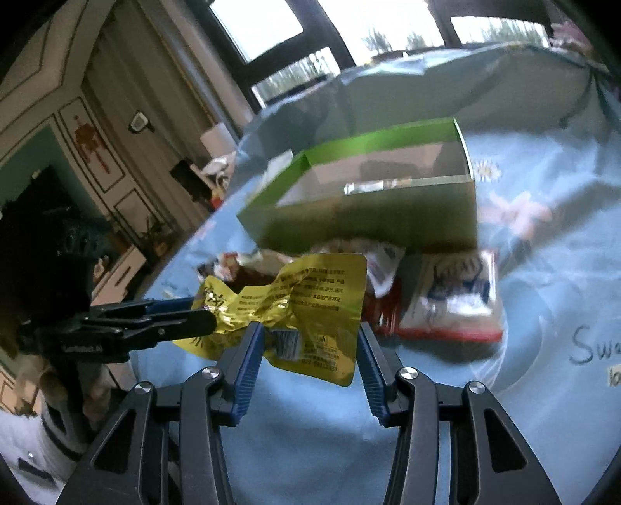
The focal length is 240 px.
Input: Tell me how far into the scene the surface at column 157, row 228 sits, measured from the camera.
Output: 2149 mm or so.
Input: As seen in the photo, which lies farther from the camera: the surface at column 471, row 328 or the surface at column 209, row 192?
Output: The surface at column 209, row 192 is the farther one.
Input: How far would I have to move to get from the surface at column 471, row 328 to the surface at column 352, row 384 in a straight line?
Output: ~83 mm
